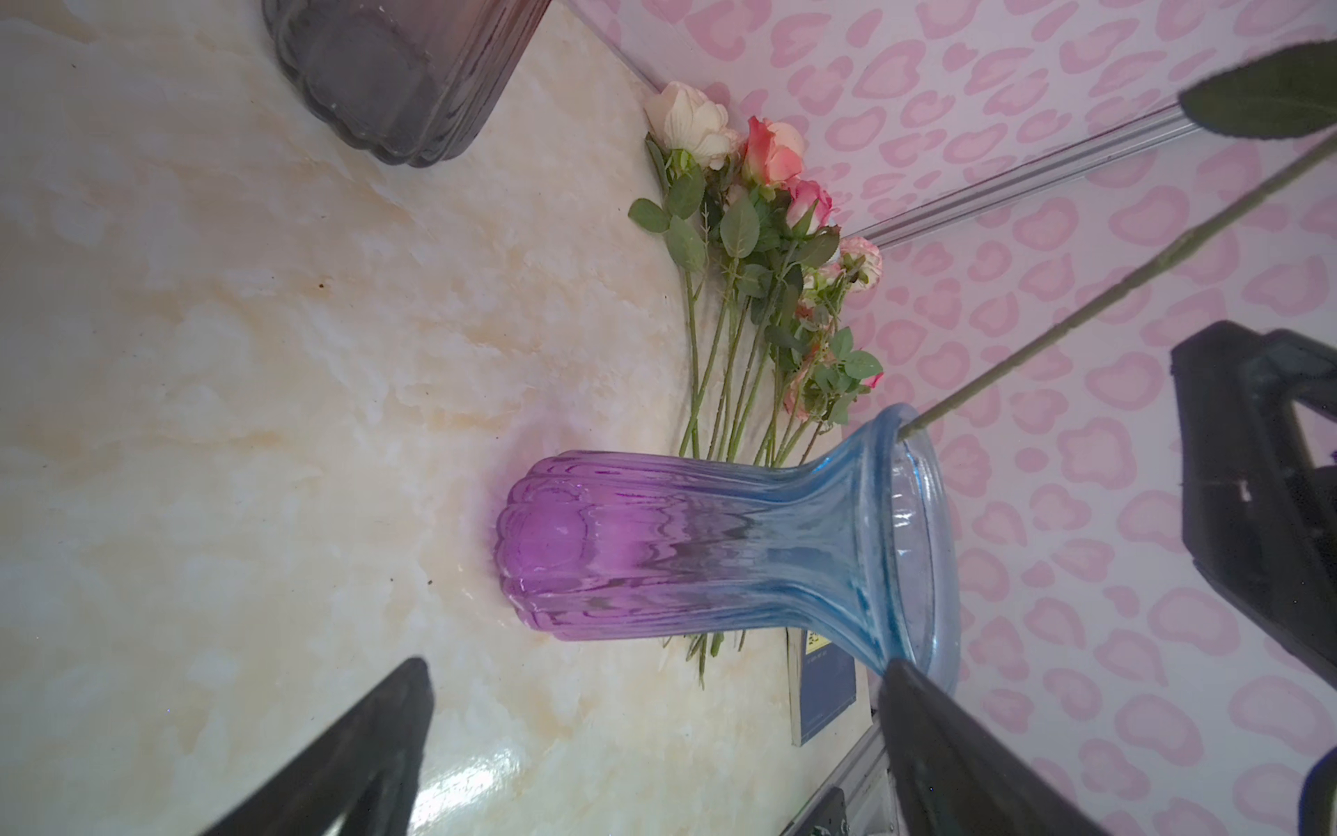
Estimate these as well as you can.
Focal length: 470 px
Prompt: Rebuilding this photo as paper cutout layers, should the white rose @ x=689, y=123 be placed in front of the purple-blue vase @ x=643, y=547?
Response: no

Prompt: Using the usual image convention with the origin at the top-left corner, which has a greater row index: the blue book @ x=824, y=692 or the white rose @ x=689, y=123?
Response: the blue book

